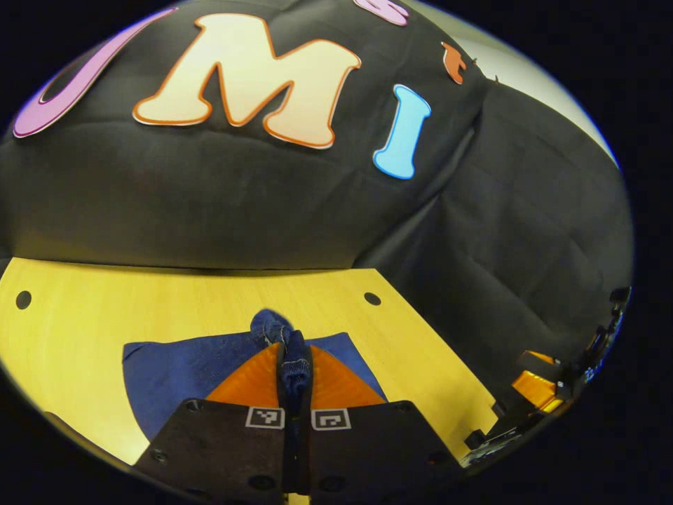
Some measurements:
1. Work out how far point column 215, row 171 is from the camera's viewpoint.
Around 291 millimetres.
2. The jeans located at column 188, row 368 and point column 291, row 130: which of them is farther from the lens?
Point column 291, row 130.
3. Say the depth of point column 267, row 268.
Around 509 millimetres.
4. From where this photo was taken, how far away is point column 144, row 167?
Around 213 millimetres.
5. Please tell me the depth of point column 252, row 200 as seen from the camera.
Around 365 millimetres.
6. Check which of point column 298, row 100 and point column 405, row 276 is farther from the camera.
Point column 405, row 276.
